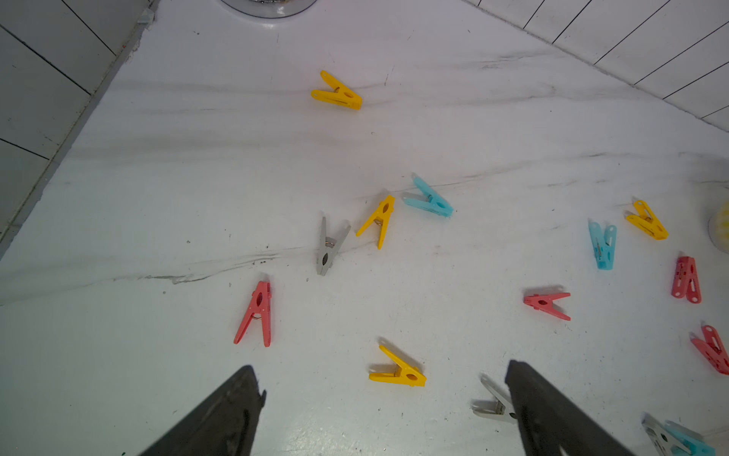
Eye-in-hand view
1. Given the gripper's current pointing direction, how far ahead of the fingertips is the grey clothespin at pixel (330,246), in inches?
6.5
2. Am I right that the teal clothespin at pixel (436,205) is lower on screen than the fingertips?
no
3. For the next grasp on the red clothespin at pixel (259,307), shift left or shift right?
left
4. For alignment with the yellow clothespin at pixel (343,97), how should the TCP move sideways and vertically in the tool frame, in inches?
left: 1.4 / up: 3.2
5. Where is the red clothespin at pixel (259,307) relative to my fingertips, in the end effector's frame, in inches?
left: 4.2 / down: 3.2 / forward: 4.7
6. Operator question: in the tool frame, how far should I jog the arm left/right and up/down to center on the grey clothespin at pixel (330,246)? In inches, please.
left: 1.8 / down: 1.8
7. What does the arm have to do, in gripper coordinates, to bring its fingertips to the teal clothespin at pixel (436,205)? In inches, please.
right: 2.8 / down: 0.8 / forward: 8.1
